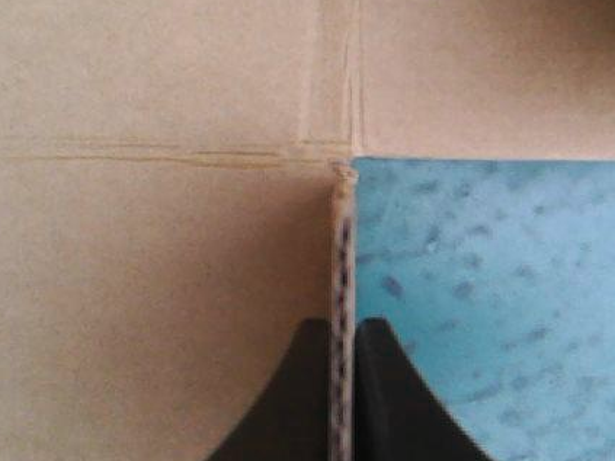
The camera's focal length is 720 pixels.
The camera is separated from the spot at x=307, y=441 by 3 inches.
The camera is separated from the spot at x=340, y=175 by 6 inches.
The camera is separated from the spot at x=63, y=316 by 6 inches.
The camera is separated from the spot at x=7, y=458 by 6 inches.
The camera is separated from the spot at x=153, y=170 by 6 inches.
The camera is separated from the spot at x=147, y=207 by 6 inches.
